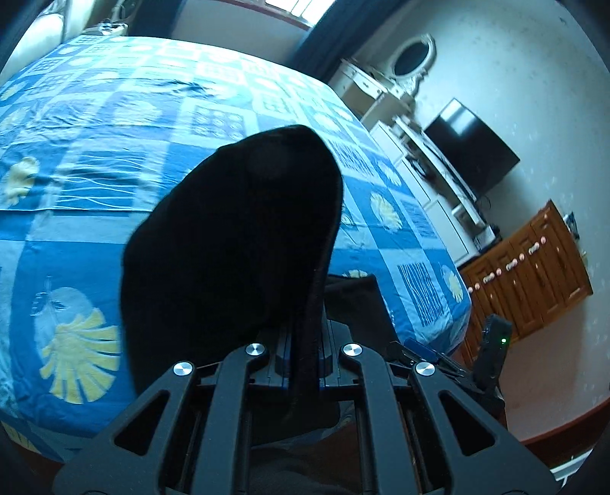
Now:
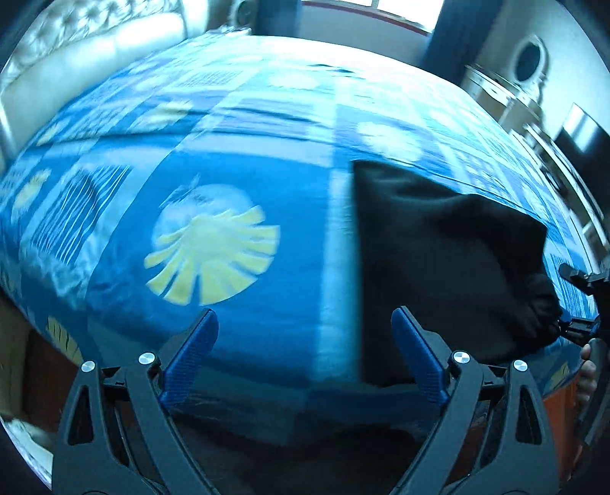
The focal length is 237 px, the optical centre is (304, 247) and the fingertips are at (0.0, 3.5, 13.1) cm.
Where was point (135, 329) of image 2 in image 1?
[59, 426]
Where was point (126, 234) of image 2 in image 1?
[18, 348]
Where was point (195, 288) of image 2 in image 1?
[80, 390]
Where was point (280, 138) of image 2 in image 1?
[109, 212]
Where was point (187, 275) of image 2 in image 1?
[72, 380]
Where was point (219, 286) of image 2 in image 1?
[94, 386]
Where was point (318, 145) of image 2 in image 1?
[142, 217]
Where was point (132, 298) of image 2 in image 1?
[47, 405]
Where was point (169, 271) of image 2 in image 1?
[59, 379]
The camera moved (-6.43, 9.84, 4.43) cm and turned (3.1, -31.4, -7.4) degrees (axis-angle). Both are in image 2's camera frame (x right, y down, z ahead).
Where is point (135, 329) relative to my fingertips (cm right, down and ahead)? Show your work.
In image 1: (59, 426)
Lens distortion: too large to triangulate
Depth: about 14.7 cm
Right of the camera: about -13.8 cm
Down from the camera: about 6.6 cm
From the fingertips = (right, down, depth) - fingertips = (-13.8, 6.6, 14.7) - (0.0, 3.5, 13.1) = (-13.8, 3.1, 1.6) cm
Is that point where the fingertips would close? no
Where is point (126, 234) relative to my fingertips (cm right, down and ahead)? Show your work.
In image 1: (18, 348)
Lens distortion: too large to triangulate
Depth: about 19.1 cm
Right of the camera: about -18.3 cm
Down from the camera: about -1.4 cm
From the fingertips = (right, down, depth) - fingertips = (-18.3, -1.4, 19.1) - (0.0, 3.5, 13.1) = (-18.3, -4.9, 6.0) cm
Is that point where the fingertips would close? no
